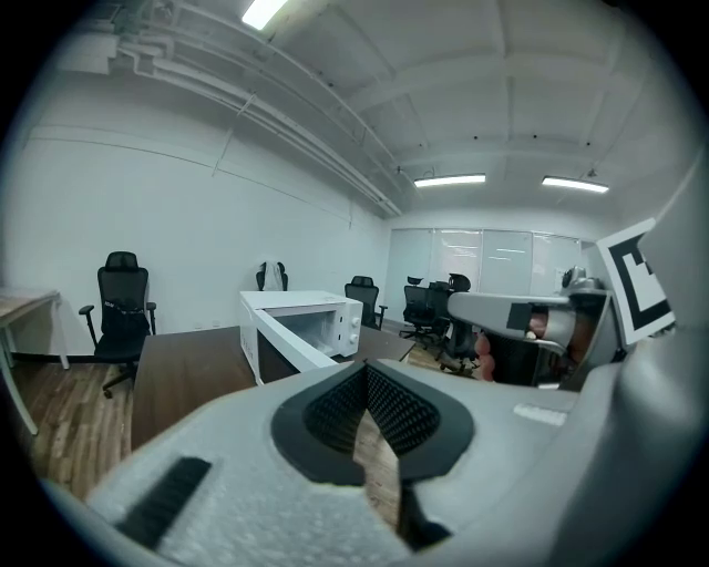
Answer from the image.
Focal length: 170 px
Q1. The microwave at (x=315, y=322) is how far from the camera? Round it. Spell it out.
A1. seventy-five centimetres

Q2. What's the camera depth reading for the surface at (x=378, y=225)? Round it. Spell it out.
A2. four hundred twenty-five centimetres

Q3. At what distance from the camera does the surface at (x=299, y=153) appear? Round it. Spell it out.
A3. two hundred nineteen centimetres

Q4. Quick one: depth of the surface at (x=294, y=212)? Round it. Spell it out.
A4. two hundred thirty centimetres

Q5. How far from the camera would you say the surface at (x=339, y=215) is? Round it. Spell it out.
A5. three hundred eight centimetres

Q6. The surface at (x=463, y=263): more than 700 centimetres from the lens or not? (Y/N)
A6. N

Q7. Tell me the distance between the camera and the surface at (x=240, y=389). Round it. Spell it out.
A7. forty centimetres

